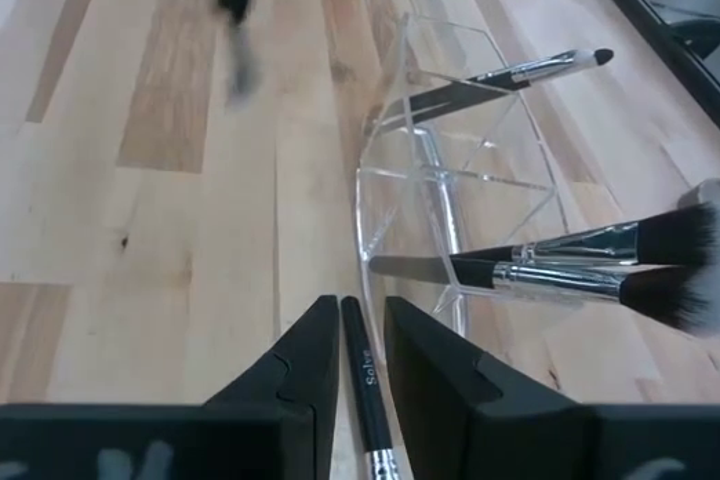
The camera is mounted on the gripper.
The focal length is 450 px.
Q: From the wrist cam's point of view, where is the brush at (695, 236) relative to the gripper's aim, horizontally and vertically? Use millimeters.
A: I'd say 103 mm right and 8 mm up.
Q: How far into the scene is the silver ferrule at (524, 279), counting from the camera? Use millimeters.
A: Around 167 mm.
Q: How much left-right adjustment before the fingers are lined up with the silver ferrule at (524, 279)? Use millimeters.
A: Roughly 66 mm right for the silver ferrule at (524, 279).
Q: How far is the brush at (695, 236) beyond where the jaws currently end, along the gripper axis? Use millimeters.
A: Something like 29 mm.
